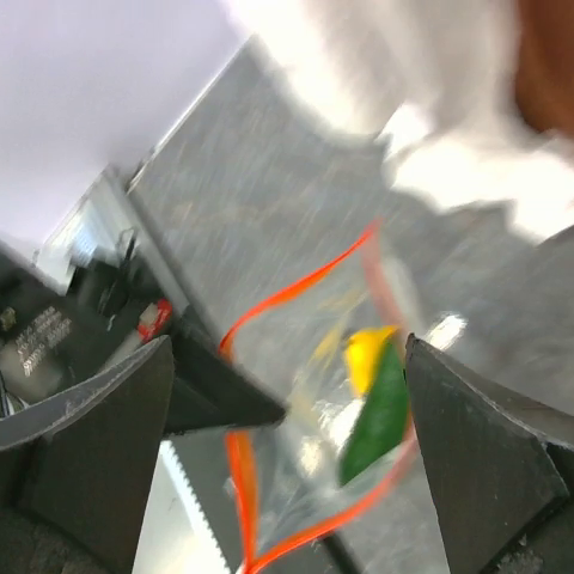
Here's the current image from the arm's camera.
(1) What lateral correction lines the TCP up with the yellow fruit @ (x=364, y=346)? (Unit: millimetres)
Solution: Just about 70mm to the right.
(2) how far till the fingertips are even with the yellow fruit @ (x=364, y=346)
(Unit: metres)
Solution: 0.166m in the pointing direction.
